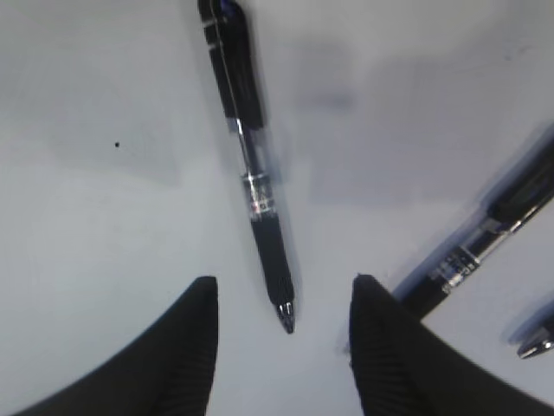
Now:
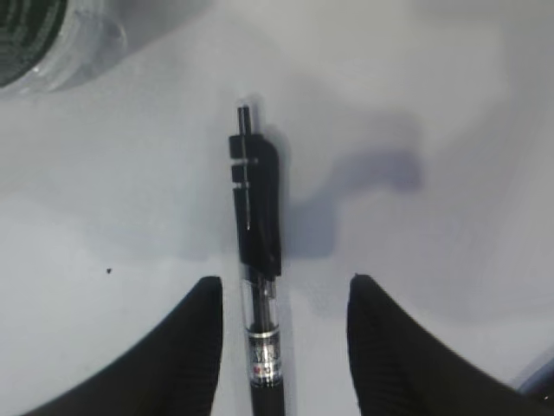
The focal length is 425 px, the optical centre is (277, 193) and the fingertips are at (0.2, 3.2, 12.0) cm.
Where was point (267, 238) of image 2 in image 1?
[246, 92]
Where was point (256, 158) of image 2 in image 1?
[225, 17]
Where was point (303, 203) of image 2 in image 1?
[277, 67]
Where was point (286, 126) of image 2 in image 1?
out of view
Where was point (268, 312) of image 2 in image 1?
[256, 158]
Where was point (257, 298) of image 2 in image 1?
[245, 146]
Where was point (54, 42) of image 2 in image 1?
out of view
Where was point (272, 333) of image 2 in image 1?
[262, 175]
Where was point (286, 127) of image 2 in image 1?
out of view
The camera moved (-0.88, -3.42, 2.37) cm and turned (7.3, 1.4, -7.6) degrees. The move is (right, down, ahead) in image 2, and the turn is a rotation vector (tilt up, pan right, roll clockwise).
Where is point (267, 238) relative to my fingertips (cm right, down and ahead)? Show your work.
Same point in image 1: (246, 92)
Lens distortion: small
Without the rotation = (246, 92) rotated by (-7.3, -1.4, 7.6) degrees = (246, 144)
Shift in y = 144 − 238 = -94 px
Pixels from centre = 144 − 193 = -49 px
Depth = (focal length × move down − pixels from centre × move ahead) ÷ shift = (425 × (-3.42) − (-49) × 2.37) ÷ (-94) = (-1453.5 − (-116.13)) ÷ (-94) = -1337.37 ÷ (-94) = 14.2 cm
Right of the camera = (x − centre x) × depth ÷ focal length = (267 − 277) × 14.2 ÷ 425 = -0.3 cm
Down from the camera = (y − centre y) × depth ÷ focal length = (238 − 193) × 14.2 ÷ 425 = 1.5 cm
Offset = (right, down, depth) − fingertips = (-0.3, 1.5, 14.2) − (0.2, 3.2, 12.0) = (-0.5, -1.7, 2.2) cm
Is that point where the fingertips would close? no
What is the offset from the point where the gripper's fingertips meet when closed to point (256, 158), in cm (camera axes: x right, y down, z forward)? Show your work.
Same point in image 1: (225, 17)
Lens distortion: small
Without the rotation = (225, 17) rotated by (-7.3, -1.4, 7.6) degrees = (236, 71)
Shift in y = 71 − 158 = -87 px
Pixels from centre = 71 − 193 = -122 px
Depth = (focal length × move down − pixels from centre × move ahead) ÷ shift = (425 × (-3.42) − (-122) × 2.37) ÷ (-87) = (-1453.5 − (-289.14)) ÷ (-87) = -1164.36 ÷ (-87) = 13.4 cm
Right of the camera = (x − centre x) × depth ÷ focal length = (256 − 277) × 13.4 ÷ 425 = -0.7 cm
Down from the camera = (y − centre y) × depth ÷ focal length = (158 − 193) × 13.4 ÷ 425 = -1.1 cm
Offset = (right, down, depth) − fingertips = (-0.7, -1.1, 13.4) − (0.2, 3.2, 12.0) = (-0.9, -4.3, 1.4) cm
Is that point where the fingertips would close? no
